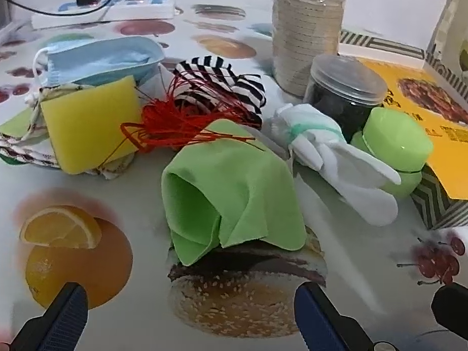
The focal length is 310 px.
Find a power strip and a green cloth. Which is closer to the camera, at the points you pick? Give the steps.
Power strip: pixel (157, 7), depth ≈ 44.2 cm
Green cloth: pixel (228, 192), depth ≈ 12.4 cm
Compare the depths: 12.4 < 44.2
Closer to the camera: green cloth
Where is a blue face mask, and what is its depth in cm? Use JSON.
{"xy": [84, 60], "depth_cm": 19.9}
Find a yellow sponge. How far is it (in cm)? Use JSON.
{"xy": [84, 119], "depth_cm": 17.2}
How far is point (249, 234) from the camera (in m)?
0.12
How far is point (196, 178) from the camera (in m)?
0.13
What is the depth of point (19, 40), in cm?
41.1
